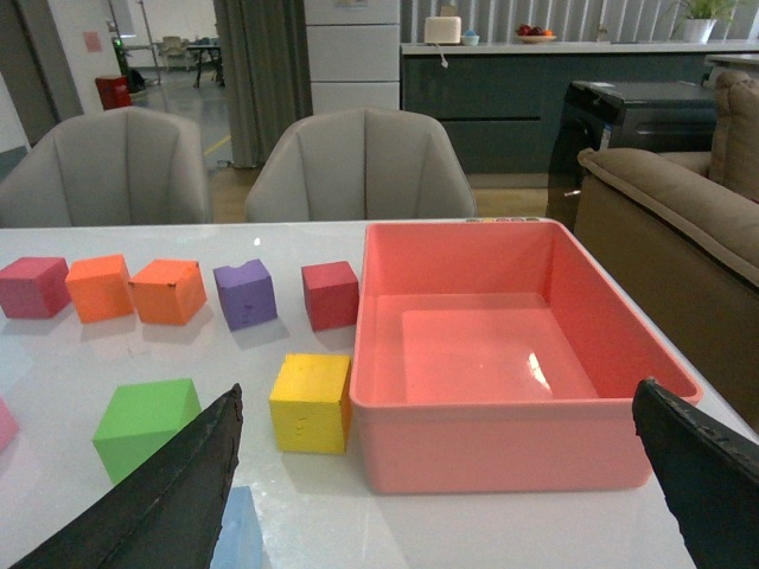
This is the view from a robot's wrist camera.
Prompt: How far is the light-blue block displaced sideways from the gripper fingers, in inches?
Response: 3.6 inches left

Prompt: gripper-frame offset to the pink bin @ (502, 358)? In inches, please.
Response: 5.0 inches right, then 10.1 inches down, then 13.3 inches forward

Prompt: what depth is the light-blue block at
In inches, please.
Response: 10.8 inches

